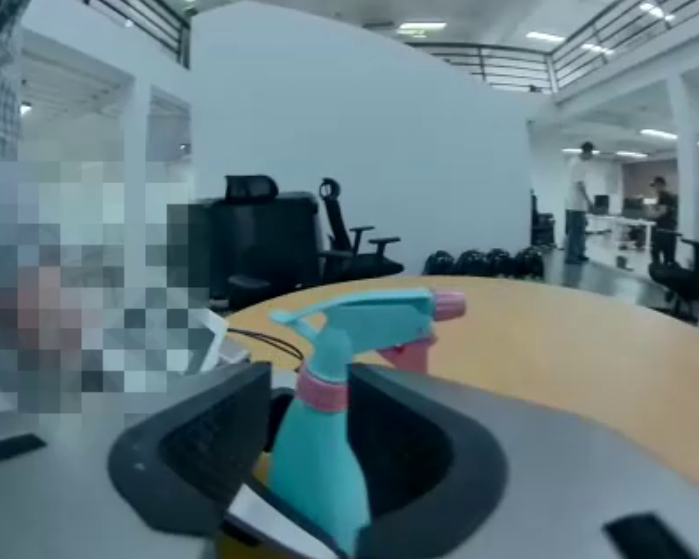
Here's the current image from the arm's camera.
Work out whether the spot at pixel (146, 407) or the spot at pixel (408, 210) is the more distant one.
It's the spot at pixel (408, 210).
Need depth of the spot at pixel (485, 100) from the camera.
It's 2.55 m away.
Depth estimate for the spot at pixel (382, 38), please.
About 2.30 m.
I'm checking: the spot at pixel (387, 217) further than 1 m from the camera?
Yep.
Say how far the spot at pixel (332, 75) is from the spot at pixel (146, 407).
Straight line: 3.18 m.
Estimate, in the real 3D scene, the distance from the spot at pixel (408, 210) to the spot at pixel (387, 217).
I get 0.24 m.
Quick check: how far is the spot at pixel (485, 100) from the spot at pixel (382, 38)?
~1.37 m
